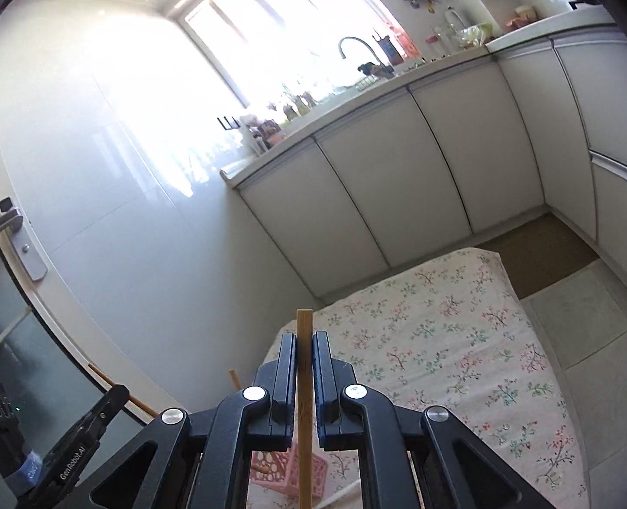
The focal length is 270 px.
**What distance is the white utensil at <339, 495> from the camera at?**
about 26.6 centimeters

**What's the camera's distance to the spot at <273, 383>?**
about 8.5 centimeters

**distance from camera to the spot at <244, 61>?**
about 137.3 centimeters

